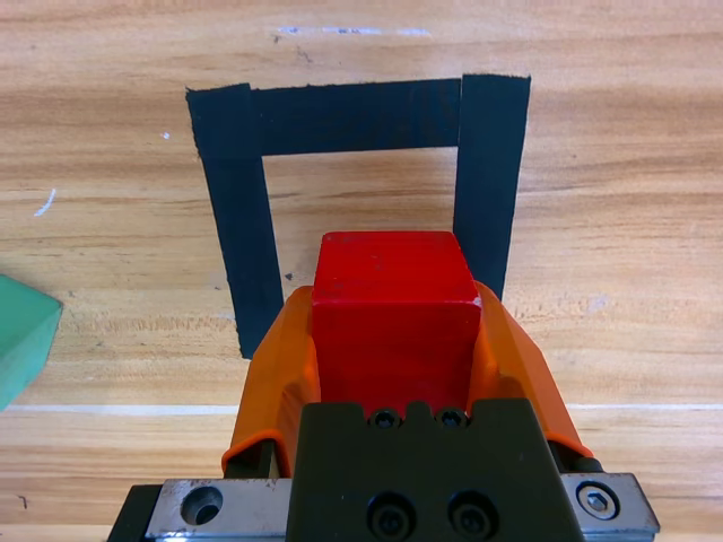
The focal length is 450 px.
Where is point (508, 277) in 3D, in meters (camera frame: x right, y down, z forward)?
(0.054, 0.001, 0.161)

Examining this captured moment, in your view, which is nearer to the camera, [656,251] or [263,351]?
[263,351]

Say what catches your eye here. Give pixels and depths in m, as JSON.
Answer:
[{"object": "red cube", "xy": [392, 303], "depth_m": 0.108}, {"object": "silver plate", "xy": [251, 508], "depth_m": 0.074}]

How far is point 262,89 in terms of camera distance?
0.133 m

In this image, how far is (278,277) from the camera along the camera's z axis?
0.540 feet

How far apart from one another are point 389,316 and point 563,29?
0.093 m

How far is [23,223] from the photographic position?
15.8cm

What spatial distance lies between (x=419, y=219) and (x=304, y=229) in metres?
0.040

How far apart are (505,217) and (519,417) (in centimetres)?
8.7

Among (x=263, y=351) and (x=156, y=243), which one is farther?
(x=156, y=243)

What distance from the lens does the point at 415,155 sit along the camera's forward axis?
0.462ft

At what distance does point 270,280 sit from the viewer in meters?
0.165

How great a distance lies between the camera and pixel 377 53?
12.7 cm

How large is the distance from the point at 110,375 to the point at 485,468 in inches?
7.03

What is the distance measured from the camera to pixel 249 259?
0.529ft

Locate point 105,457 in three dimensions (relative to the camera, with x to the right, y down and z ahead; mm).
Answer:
(-127, 91, 219)

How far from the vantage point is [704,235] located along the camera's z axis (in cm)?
15.0

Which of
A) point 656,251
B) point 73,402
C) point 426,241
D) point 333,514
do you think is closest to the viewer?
point 333,514
